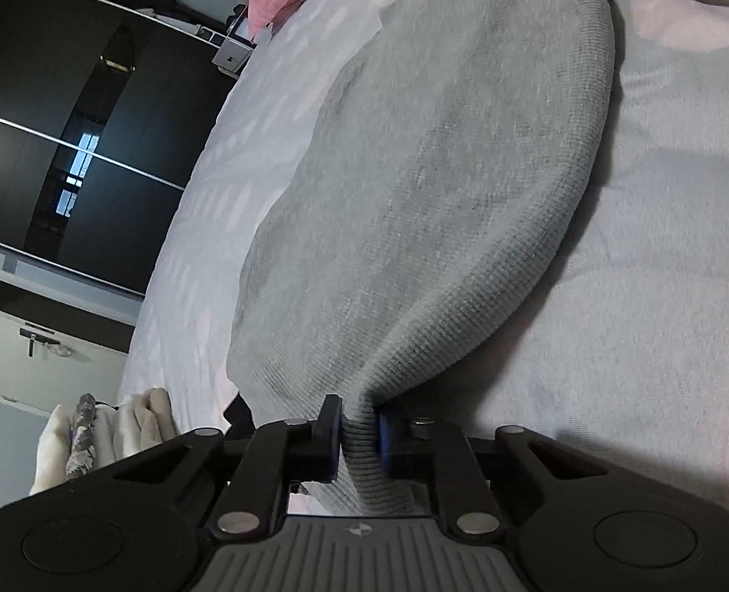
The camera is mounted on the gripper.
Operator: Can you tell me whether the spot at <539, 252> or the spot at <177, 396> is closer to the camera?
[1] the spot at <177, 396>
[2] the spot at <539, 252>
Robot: [2]
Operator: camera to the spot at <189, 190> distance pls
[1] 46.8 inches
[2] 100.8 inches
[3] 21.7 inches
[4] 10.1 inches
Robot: [1]
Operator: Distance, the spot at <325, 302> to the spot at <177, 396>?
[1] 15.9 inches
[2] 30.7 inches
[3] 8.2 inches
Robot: [1]
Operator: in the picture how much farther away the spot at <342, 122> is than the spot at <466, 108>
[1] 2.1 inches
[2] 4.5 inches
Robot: [2]
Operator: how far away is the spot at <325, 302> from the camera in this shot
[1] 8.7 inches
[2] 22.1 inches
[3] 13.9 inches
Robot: [1]
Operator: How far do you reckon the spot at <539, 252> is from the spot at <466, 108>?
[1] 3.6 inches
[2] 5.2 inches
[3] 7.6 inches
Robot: [1]
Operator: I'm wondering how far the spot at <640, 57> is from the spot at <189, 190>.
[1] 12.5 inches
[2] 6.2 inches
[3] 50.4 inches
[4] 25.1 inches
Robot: [3]
